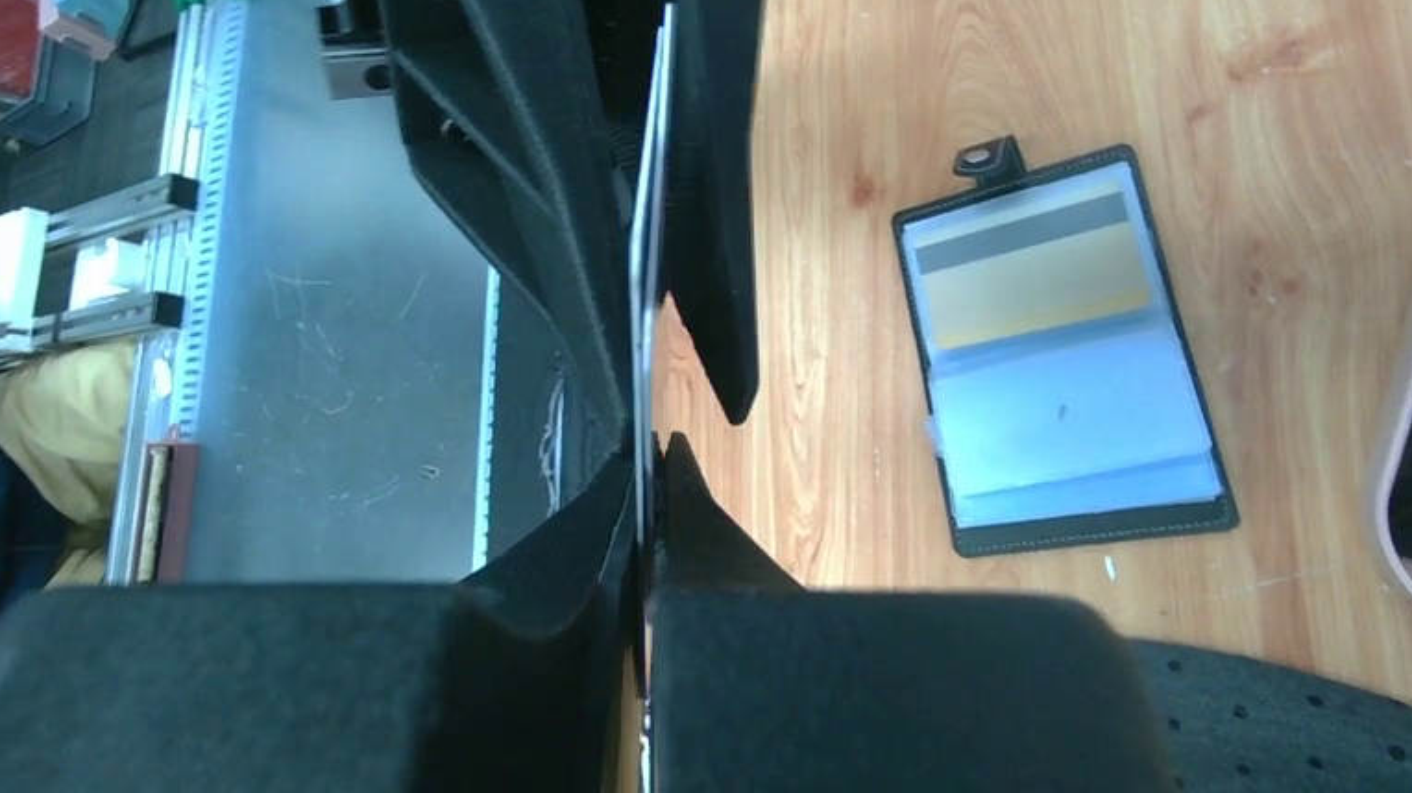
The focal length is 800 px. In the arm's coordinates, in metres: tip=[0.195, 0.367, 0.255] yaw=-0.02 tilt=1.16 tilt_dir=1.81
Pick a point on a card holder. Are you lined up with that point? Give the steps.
Card holder: pixel (1078, 455)
Going straight down, the gripper lands at: (936, 494)
Error right in the image ≈ 0.059 m
Error up in the image ≈ 0.013 m
Image right, in the arm's axes = (cos(yaw), sin(yaw)) = (cos(-0.02), sin(-0.02)) = (1.000, -0.020)
Image up, in the arm's axes = (-sin(yaw), cos(yaw)) = (0.020, 1.000)
Move = error right × image right + error up × image up = 0.059 × (1.000, -0.020) + 0.013 × (0.020, 1.000) = (0.059, 0.012) m
Goal = tip + move = (0.195, 0.367) + (0.059, 0.012) = (0.254, 0.379) m
Distance to move = √(0.059² + 0.012²) = 0.060 m
Lined up (within 0.02 m)? 0.060 ≥ 0.02, so no
